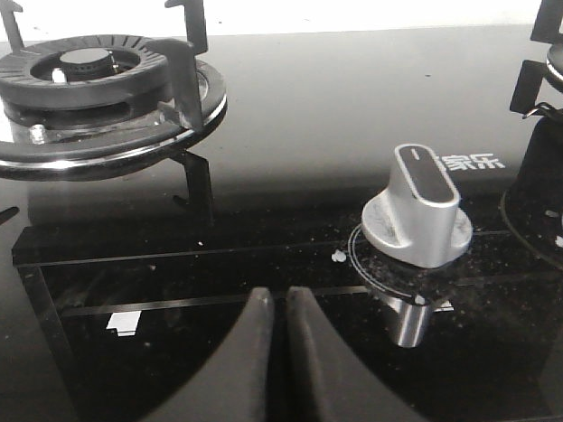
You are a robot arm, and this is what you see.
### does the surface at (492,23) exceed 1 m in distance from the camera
No

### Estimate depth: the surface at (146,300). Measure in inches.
Around 7.3 in

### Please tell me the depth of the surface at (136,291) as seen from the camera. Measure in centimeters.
Around 19.1 cm

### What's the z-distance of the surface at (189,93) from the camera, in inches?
Around 10.8 in

